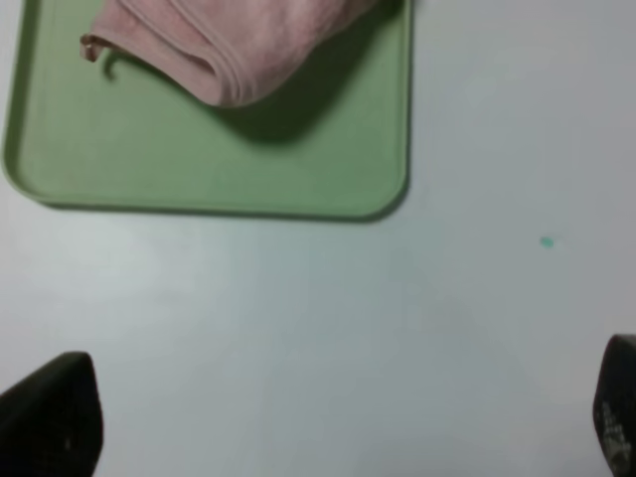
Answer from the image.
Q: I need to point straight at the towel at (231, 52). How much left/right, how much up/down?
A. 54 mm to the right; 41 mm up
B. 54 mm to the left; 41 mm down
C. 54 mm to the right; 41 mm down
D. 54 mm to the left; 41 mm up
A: D
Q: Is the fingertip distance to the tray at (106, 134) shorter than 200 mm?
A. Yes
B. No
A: B
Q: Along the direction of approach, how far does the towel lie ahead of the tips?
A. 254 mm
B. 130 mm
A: A
